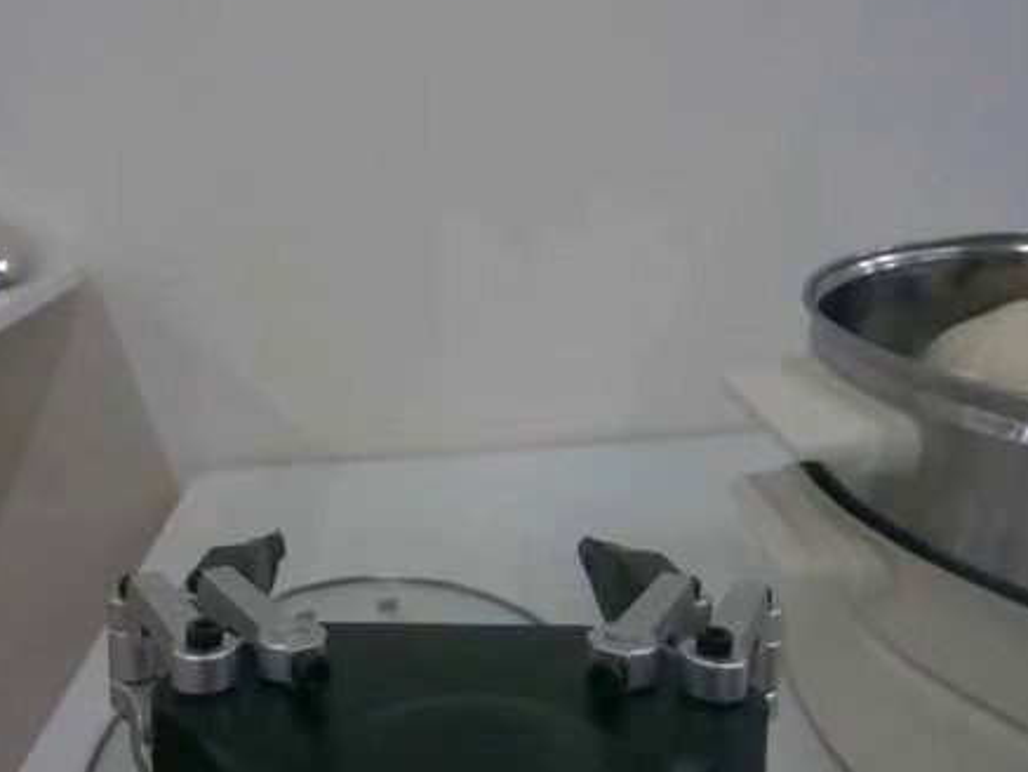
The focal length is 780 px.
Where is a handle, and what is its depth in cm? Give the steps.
Location: (824, 420)
Edges: (742, 370), (907, 470)
Span in the image = √((907 − 742)² + (470 − 370)²) = 193 px
Actual span ≈ 8.0 cm
Distance from the camera = focal length × actual span ÷ span in the image = 780 × 8.0 ÷ 193 = 32.3 cm
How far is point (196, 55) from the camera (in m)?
0.61
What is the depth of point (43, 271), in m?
0.66
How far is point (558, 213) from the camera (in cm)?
64.2
